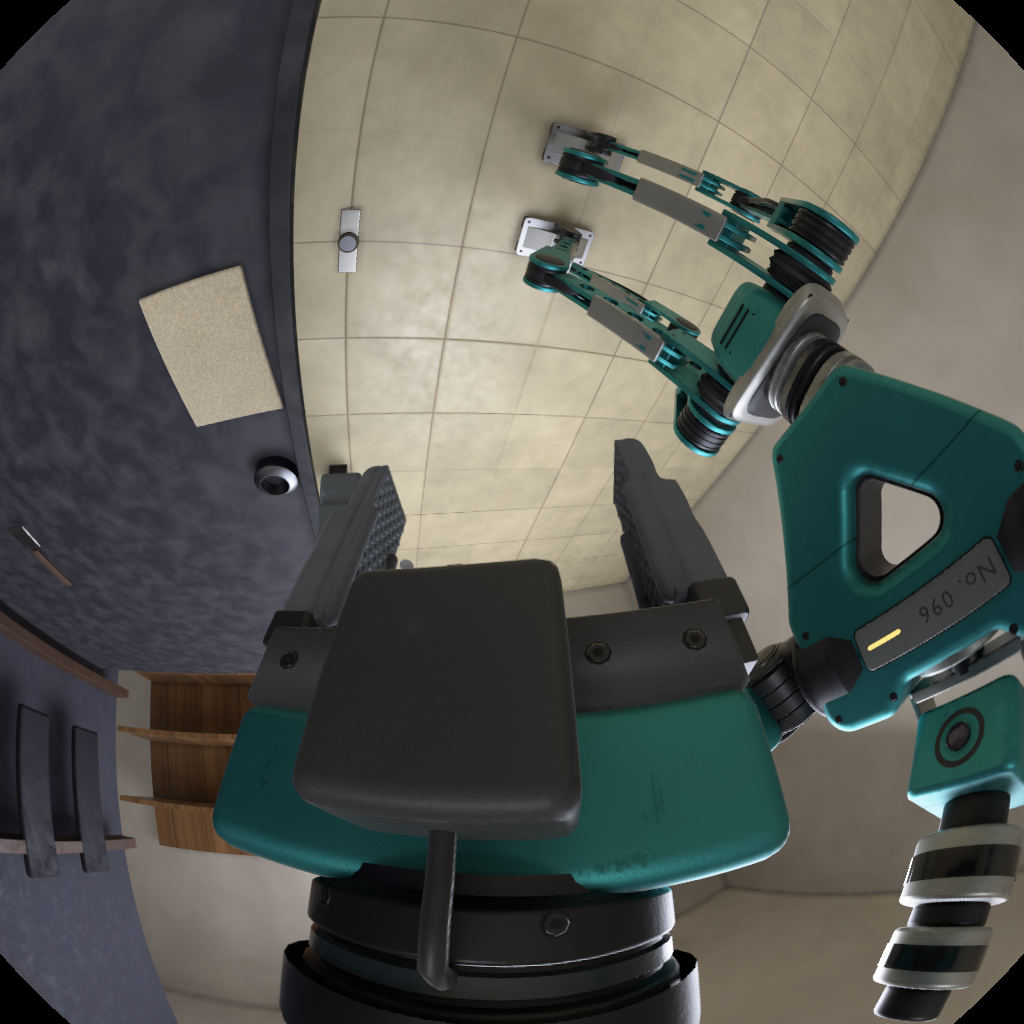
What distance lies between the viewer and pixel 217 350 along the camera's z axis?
0.286 m

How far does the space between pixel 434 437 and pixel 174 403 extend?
3.850ft

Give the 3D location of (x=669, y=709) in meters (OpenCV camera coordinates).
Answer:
(0.025, 0.031, 0.055)

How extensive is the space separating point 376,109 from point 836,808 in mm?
3222

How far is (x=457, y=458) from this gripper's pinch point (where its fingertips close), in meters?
1.468

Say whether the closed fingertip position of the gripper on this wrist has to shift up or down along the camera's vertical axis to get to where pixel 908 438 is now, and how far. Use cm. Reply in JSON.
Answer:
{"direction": "up", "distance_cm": 4.7}

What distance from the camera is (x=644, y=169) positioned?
2.598ft

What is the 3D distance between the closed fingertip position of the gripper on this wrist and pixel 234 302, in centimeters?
30.3

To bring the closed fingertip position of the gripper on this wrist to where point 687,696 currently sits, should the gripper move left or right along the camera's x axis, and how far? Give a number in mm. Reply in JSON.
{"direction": "right", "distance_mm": 32}

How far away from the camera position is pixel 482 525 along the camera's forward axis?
2036 millimetres

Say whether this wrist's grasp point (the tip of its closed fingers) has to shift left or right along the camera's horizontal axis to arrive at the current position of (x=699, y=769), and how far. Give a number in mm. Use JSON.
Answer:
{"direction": "right", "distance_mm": 30}

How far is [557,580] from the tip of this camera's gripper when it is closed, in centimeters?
10.6

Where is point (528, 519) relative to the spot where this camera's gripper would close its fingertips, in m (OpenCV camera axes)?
(0.088, 0.050, 1.937)

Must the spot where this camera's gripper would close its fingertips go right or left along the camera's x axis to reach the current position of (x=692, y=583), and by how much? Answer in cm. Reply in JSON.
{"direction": "right", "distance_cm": 4.5}

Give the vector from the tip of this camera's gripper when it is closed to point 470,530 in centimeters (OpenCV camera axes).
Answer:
(-20.6, 10.5, 188.9)

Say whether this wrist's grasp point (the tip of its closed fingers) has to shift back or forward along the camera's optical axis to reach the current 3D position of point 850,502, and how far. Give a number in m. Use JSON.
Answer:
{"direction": "forward", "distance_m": 0.121}

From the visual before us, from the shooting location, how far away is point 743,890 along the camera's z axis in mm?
1609

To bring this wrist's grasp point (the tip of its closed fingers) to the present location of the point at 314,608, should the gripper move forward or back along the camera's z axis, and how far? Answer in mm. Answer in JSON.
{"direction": "back", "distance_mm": 62}

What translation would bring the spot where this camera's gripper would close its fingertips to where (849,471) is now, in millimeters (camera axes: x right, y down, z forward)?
(301, -24, 114)

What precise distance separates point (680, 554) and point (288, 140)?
1.105 feet
